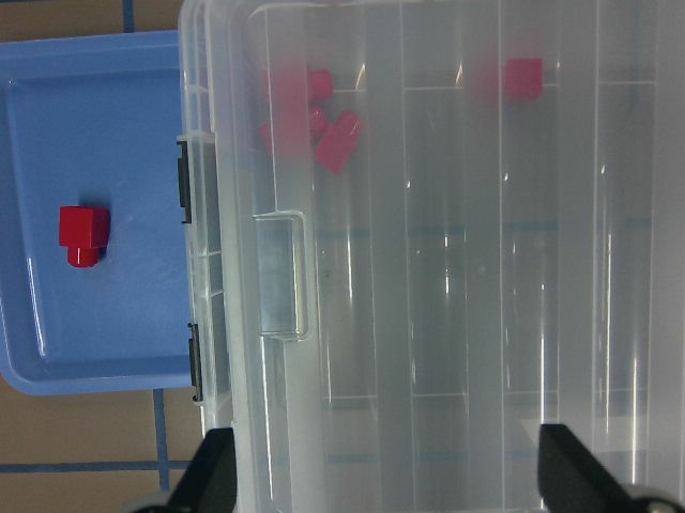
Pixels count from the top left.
Checking: how far is point (131, 220) from my camera right now?
1. 19.3 in
2. 9.0 in
3. 87.4 in
4. 41.0 in
1

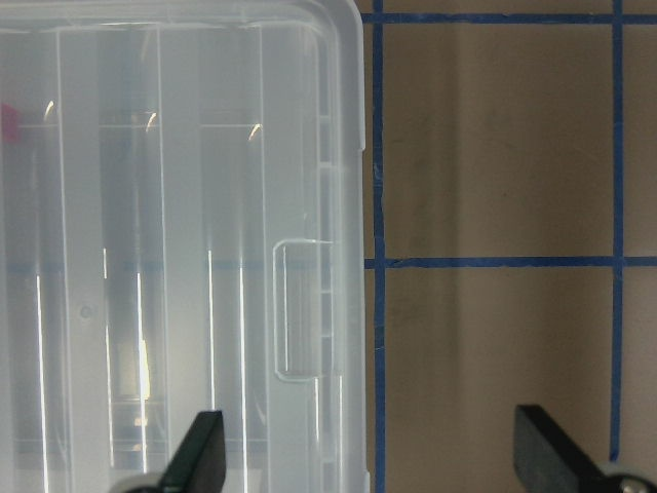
Checking: how far is point (558, 405) from my camera right now?
1. 75.3 in
2. 9.1 in
3. 37.3 in
4. 18.5 in
4

